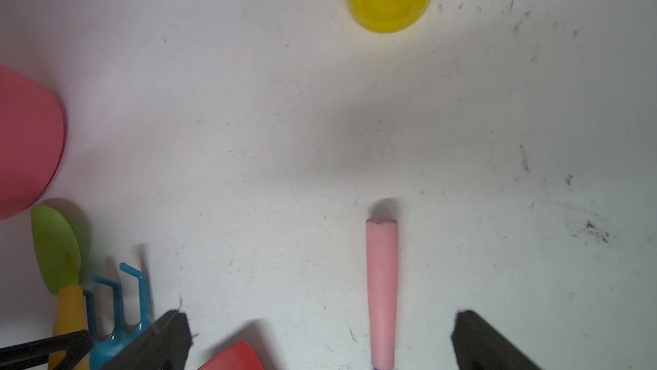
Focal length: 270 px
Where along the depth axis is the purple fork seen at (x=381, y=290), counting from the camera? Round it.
8 inches
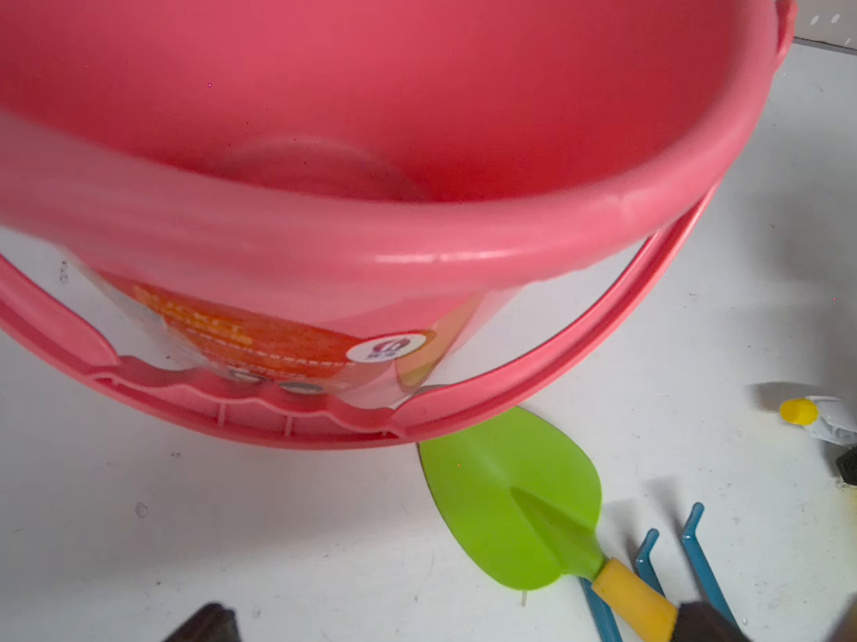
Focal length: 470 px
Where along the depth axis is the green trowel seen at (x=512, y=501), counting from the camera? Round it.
9 inches
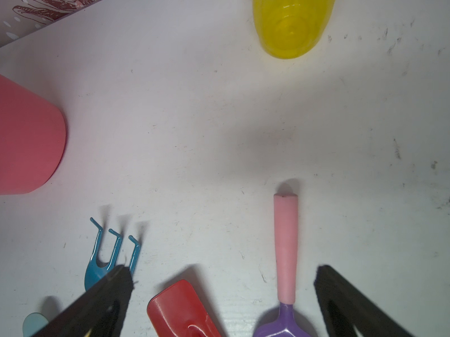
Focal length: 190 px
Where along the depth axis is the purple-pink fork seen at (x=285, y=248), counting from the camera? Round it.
8 inches
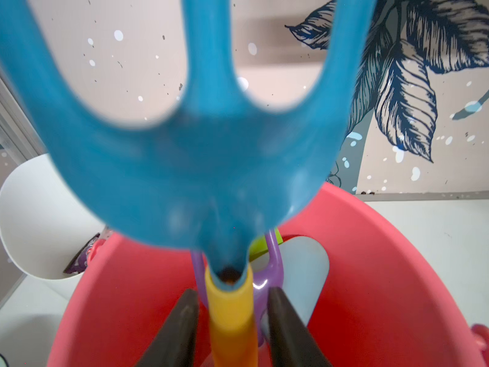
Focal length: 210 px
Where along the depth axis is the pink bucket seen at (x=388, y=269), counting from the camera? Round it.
5 inches
